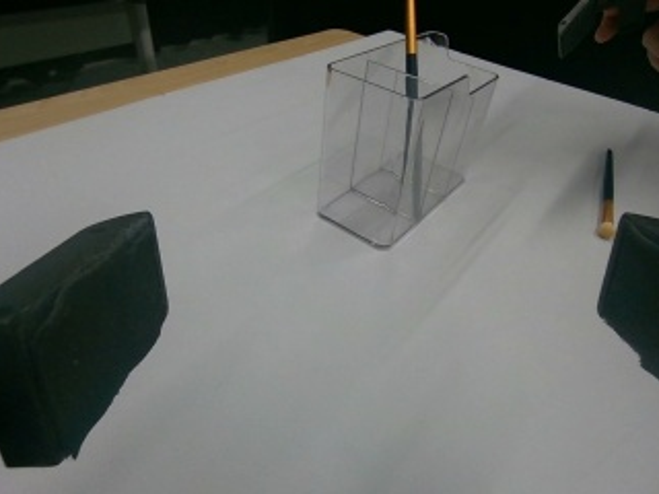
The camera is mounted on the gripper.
Is the spot at [110, 149] located more distant from the camera compared to the spot at [513, 243]? (yes/no)
=> Yes.
closer one? the spot at [120, 108] / the spot at [478, 250]
=> The spot at [478, 250], I think.
Along the camera's viewing axis, how much farther is the spot at [176, 293] than the spot at [200, 394]?
=> The spot at [176, 293] sits 0.046 m further back.
In this picture, how far from the camera is the spot at [414, 447]?
=> Roughly 0.192 m from the viewpoint.
Please give distance of the spot at [176, 293] from the spot at [414, 447].
=> Looks like 0.149 m.
